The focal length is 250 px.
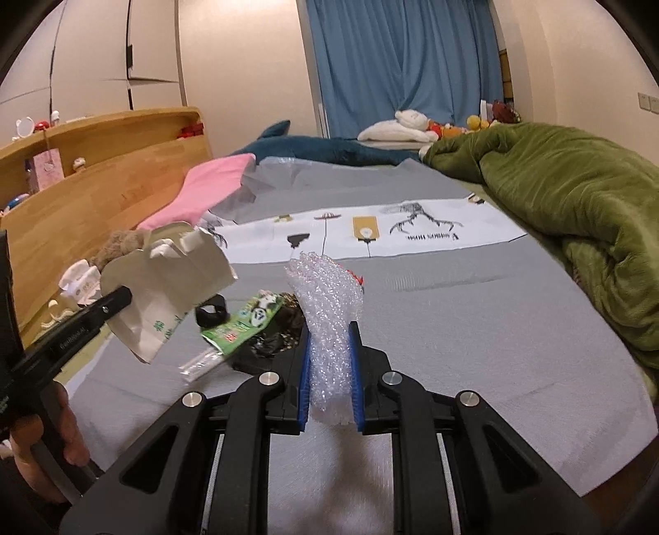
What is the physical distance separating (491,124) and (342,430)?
1752 mm

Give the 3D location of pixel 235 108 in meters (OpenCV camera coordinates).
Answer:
(-0.554, -0.951, 1.189)

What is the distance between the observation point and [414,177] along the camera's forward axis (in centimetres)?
96.0

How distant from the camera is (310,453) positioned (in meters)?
0.194

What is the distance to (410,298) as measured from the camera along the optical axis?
14.65 inches

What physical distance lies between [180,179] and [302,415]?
134.6cm

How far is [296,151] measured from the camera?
1142 millimetres

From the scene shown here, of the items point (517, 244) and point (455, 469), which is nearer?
point (455, 469)

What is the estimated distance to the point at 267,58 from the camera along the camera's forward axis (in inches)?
40.54

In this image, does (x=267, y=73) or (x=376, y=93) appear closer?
(x=267, y=73)

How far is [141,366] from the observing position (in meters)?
0.297

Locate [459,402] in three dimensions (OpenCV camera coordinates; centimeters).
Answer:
(3.9, 4.0, 6.1)

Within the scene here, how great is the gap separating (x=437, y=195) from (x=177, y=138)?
4.451ft

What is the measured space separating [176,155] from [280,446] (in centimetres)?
132.7

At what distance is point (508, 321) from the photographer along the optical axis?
0.930 feet

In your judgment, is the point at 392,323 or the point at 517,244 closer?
the point at 392,323

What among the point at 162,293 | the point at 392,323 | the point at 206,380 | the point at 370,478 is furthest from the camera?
the point at 392,323

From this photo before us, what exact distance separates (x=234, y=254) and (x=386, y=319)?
15.80 inches

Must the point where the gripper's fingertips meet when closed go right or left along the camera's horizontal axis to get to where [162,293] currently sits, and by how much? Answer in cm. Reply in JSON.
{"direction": "left", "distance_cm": 16.5}

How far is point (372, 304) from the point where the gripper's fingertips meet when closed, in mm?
256

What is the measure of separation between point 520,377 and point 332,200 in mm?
760

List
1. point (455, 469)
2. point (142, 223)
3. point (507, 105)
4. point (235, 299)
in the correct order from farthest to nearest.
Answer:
point (507, 105) > point (142, 223) > point (235, 299) > point (455, 469)

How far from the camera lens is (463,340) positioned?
0.282 m

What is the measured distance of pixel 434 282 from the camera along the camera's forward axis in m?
0.397

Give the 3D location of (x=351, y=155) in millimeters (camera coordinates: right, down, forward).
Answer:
(109, -582, 1191)

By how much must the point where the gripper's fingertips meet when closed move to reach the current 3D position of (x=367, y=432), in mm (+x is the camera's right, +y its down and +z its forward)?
(10, 11, -67)

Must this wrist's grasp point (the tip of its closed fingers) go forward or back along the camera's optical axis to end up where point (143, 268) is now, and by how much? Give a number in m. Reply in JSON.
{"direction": "forward", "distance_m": 0.059}
